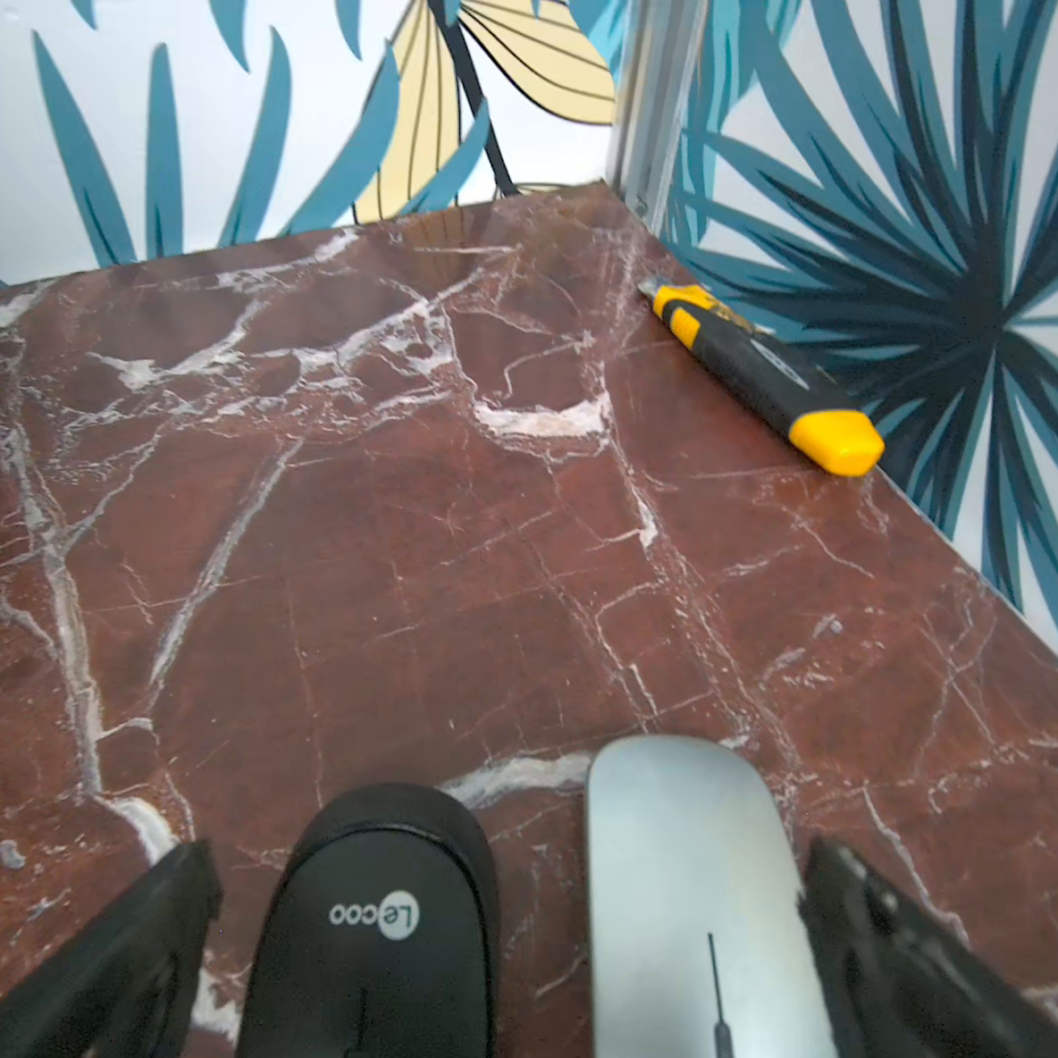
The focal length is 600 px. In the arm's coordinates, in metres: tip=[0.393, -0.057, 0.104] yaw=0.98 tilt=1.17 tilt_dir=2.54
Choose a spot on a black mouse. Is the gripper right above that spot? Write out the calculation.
Black mouse: at (377, 927)
Spot straight below the gripper: (501, 944)
Gap right in the picture ≈ -0.029 m
Gap up in the picture ≈ 0.002 m
Picture right, in the arm's axes = (cos(yaw), sin(yaw)) = (cos(0.98), sin(0.98)) = (0.557, 0.830)
Picture up, in the arm's axes = (-sin(yaw), cos(yaw)) = (-0.830, 0.557)
Move = gap right · picture right + gap up · picture up = -0.029 · (0.557, 0.830) + 0.002 · (-0.830, 0.557) = (-0.018, -0.023) m
Target = tip + move = (0.393, -0.057) + (-0.018, -0.023) = (0.375, -0.080) m
Length of the move = √((-0.018)² + (-0.023)²) = 0.029 m
Lined up (within 0.02 m)? 0.029 ≥ 0.02, so no
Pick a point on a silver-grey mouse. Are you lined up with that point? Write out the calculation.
Silver-grey mouse: at (692, 910)
Spot straight below the gripper: (501, 944)
Gap right in the picture ≈ 0.048 m
Gap up in the picture ≈ 0.007 m
Picture right, in the arm's axes = (cos(yaw), sin(yaw)) = (cos(0.98), sin(0.98)) = (0.557, 0.830)
Picture up, in the arm's axes = (-sin(yaw), cos(yaw)) = (-0.830, 0.557)
Move = gap right · picture right + gap up · picture up = 0.048 · (0.557, 0.830) + 0.007 · (-0.830, 0.557) = (0.021, 0.044) m
Target = tip + move = (0.393, -0.057) + (0.021, 0.044) = (0.414, -0.013) m
Length of the move = √(0.021² + 0.044²) = 0.049 m
Lined up (within 0.02 m)? 0.049 ≥ 0.02, so no
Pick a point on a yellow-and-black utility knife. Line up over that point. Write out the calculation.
Yellow-and-black utility knife: at (766, 372)
Spot straight below the gripper: (501, 944)
Gap right in the picture ≈ 0.121 m
Gap up in the picture ≈ 0.210 m
Picture right, in the arm's axes = (cos(yaw), sin(yaw)) = (cos(0.98), sin(0.98)) = (0.557, 0.830)
Picture up, in the arm's axes = (-sin(yaw), cos(yaw)) = (-0.830, 0.557)
Move = gap right · picture right + gap up · picture up = 0.121 · (0.557, 0.830) + 0.210 · (-0.830, 0.557) = (-0.107, 0.217) m
Target = tip + move = (0.393, -0.057) + (-0.107, 0.217) = (0.286, 0.160) m
Length of the move = √((-0.107)² + 0.217²) = 0.242 m
Already lined up (within 0.02 m)? 0.242 ≥ 0.02, so no
